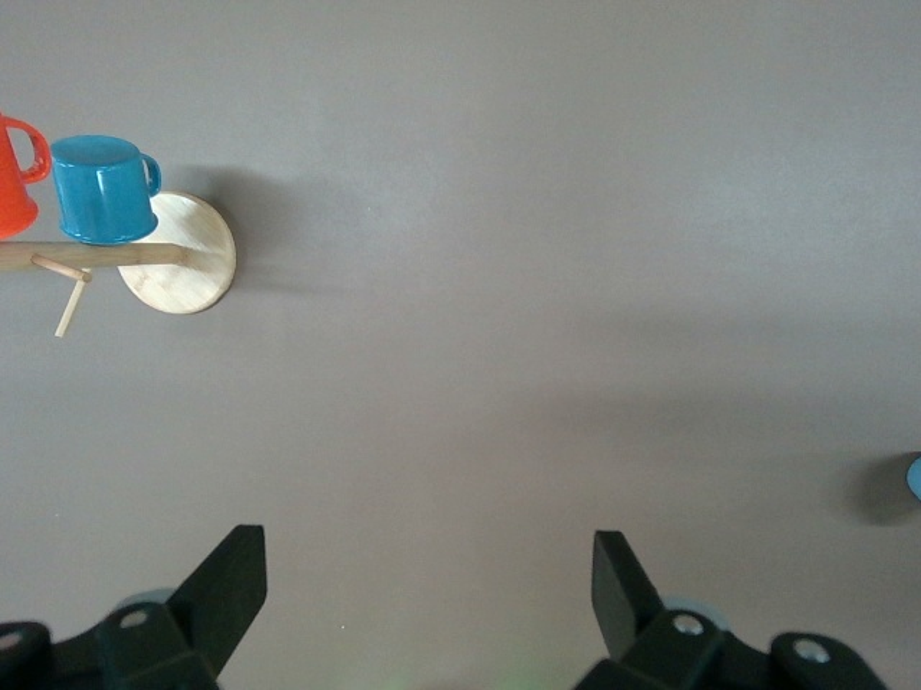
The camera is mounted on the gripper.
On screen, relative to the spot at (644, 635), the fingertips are higher.
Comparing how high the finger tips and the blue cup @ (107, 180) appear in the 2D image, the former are lower.
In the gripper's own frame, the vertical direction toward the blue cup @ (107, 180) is up.
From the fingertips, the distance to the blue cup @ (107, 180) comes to 45 cm.
